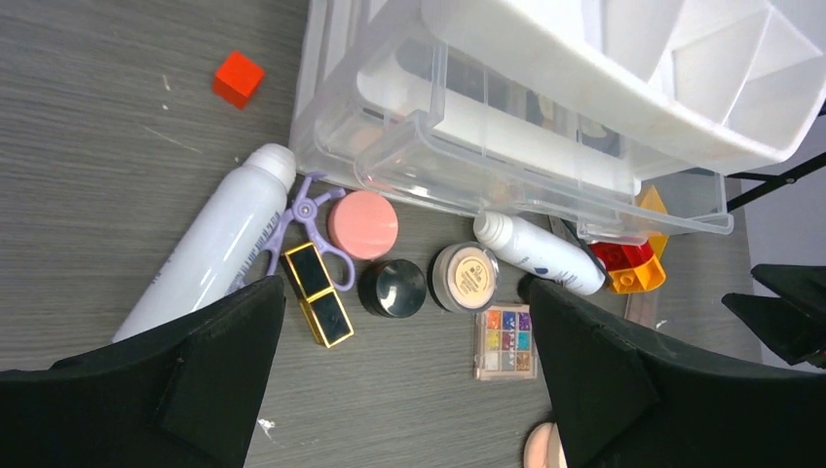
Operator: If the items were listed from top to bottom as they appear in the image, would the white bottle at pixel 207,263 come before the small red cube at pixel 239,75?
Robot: No
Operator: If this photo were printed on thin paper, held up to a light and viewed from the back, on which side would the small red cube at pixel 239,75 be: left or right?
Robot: Right
